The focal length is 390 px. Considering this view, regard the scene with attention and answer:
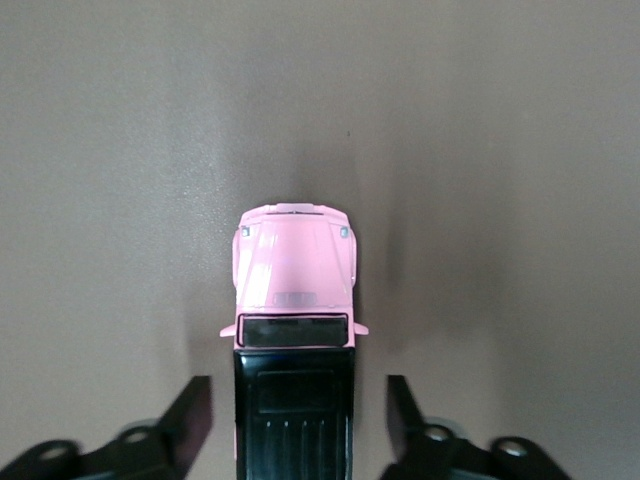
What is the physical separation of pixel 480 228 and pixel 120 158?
171 millimetres

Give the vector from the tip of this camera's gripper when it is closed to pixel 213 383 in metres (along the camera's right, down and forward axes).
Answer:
(-0.042, 0.004, 0.020)

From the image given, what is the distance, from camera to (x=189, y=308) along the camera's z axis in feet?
0.59

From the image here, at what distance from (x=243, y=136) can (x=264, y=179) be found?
0.02 metres

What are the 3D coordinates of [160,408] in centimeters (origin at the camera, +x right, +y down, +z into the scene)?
(-7.7, 7.8, 18.3)

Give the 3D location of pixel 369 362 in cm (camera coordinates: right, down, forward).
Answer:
(2.3, 5.8, 19.1)

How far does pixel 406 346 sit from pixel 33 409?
0.583 ft

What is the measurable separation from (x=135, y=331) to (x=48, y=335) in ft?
0.13

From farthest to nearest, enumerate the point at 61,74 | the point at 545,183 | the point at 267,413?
the point at 545,183, the point at 61,74, the point at 267,413

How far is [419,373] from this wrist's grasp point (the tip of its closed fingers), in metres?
0.07

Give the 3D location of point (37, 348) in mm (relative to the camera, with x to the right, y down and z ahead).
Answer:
(-131, 48, 176)

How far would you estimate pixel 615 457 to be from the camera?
0.677 feet

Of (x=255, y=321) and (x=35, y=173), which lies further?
(x=35, y=173)

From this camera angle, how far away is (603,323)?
19.9cm

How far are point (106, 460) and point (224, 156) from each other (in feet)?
0.40

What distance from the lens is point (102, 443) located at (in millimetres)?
182

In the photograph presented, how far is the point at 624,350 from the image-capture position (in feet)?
0.66

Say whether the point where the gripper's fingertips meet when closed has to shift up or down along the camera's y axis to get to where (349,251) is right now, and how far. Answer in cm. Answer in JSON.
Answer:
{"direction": "up", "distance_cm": 5.9}

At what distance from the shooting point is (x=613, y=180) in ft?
0.63

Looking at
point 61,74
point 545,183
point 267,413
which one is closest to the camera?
point 267,413

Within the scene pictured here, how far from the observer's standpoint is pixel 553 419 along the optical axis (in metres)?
0.20

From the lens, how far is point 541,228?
0.631 feet

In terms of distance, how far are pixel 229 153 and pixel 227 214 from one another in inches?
1.09

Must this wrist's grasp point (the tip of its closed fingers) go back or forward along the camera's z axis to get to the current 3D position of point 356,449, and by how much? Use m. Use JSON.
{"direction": "forward", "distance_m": 0.030}

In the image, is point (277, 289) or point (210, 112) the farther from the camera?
point (210, 112)

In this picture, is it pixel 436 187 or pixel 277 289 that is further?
pixel 436 187

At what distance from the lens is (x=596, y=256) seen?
0.20 m
